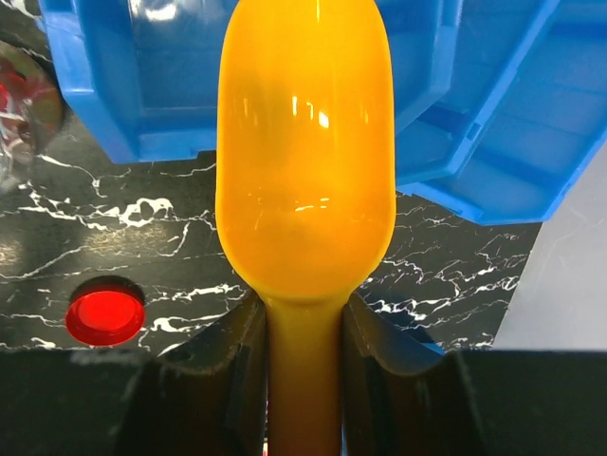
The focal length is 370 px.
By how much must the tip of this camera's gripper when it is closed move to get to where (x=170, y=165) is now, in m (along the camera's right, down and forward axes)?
(-0.111, -0.074, 0.155)

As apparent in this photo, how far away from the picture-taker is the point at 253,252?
11.3 cm

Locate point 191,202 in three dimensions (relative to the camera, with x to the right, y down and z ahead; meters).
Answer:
(-0.102, -0.026, 0.326)

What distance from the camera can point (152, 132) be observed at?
0.609 feet

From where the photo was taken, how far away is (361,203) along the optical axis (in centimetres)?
11.5

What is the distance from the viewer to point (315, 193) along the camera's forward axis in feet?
0.360

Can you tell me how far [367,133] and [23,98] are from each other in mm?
190

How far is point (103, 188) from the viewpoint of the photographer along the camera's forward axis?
0.294 m

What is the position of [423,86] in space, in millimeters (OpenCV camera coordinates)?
(52, -65, 165)

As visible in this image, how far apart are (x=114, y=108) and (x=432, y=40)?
13.4 centimetres

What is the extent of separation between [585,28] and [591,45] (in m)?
0.020

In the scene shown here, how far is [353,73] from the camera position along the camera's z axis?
11.2 centimetres

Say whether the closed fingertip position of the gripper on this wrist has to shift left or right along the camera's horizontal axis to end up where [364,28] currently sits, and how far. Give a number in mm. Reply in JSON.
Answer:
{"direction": "right", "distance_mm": 19}

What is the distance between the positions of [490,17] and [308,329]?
11.05 inches

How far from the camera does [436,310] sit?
1.771ft

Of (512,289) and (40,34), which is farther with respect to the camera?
(512,289)

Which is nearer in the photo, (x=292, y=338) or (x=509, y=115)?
(x=292, y=338)

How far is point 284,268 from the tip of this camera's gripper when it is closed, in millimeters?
39

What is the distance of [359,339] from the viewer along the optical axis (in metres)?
0.089

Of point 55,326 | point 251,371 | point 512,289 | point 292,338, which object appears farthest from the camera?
point 512,289

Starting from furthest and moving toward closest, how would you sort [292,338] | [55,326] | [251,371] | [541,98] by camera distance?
[541,98] → [55,326] → [292,338] → [251,371]

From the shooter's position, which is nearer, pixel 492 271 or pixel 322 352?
pixel 322 352

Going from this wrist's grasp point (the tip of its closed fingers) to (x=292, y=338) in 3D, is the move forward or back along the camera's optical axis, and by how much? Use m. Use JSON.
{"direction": "back", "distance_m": 0.037}

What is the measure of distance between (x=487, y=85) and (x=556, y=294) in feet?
1.372

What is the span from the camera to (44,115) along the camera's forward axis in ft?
0.714

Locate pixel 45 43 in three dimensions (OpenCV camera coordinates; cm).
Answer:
(-17.0, -12.2, 23.8)
